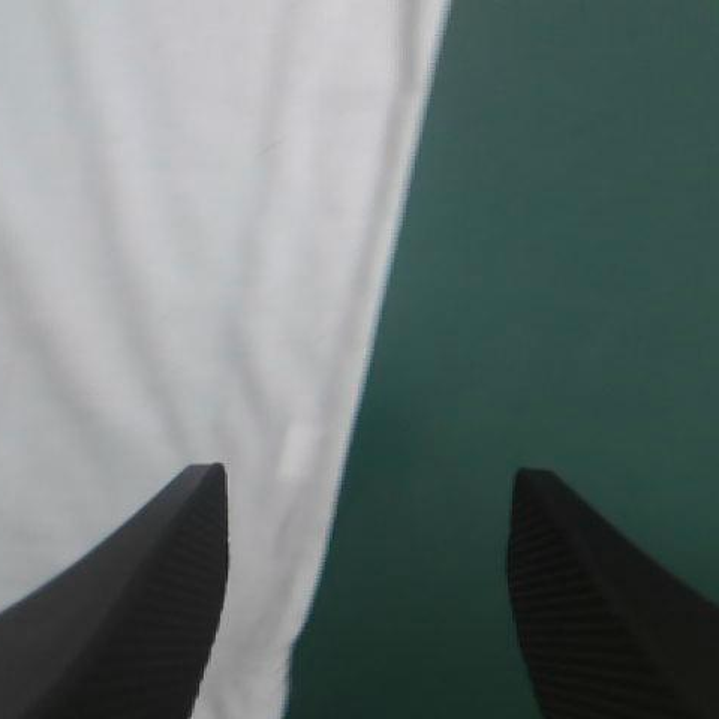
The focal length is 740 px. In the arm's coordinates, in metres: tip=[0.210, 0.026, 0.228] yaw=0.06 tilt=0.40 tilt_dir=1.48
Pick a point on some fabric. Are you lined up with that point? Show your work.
Fabric: pixel (144, 195)
Going straight down, the gripper lands at: (336, 426)
Offset right in the picture ≈ -0.069 m
Offset up in the picture ≈ 0.081 m
Picture right, in the arm's axes = (cos(yaw), sin(yaw)) = (cos(0.06), sin(0.06)) = (0.998, 0.060)
Picture up, in the arm's axes = (-sin(yaw), cos(yaw)) = (-0.060, 0.998)
Move = offset right × picture right + offset up × picture up = -0.069 × (0.998, 0.060) + 0.081 × (-0.060, 0.998) = (-0.074, 0.077) m
Target = tip + move = (0.210, 0.026) + (-0.074, 0.077) = (0.136, 0.103) m
Length of the move = √((-0.074)² + 0.077²) = 0.107 m
Lined up (within 0.02 m)? 0.107 ≥ 0.02, so no
